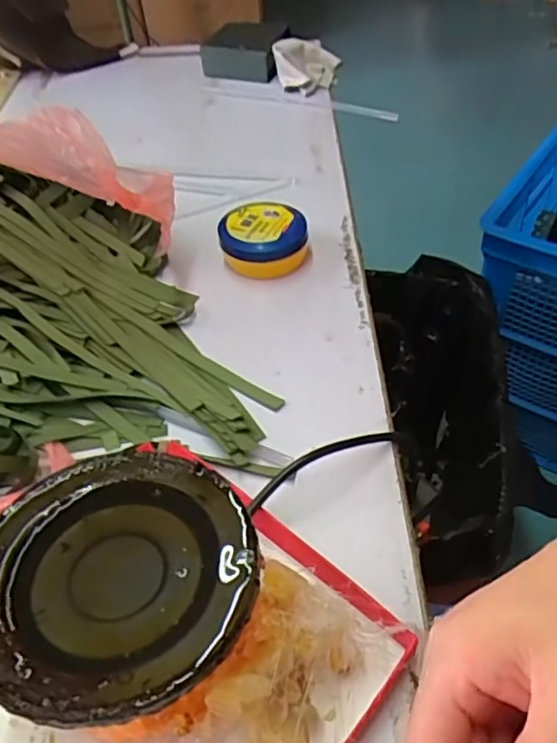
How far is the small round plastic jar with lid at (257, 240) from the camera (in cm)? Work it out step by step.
Edges: (218, 239), (309, 239)
Actual size ~ 7.6 cm
Size in the image = 309 - 218 = 91 px
Focal length ~ 620 px
Distance = focal length * actual size / size in the image = 620 * 7.6 / 91 = 51.8 cm
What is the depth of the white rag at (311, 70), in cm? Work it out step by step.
Edges: (274, 61), (341, 61)
Actual size ~ 8.2 cm
Size in the image = 341 - 274 = 67 px
Distance = focal length * actual size / size in the image = 620 * 8.2 / 67 = 75.9 cm
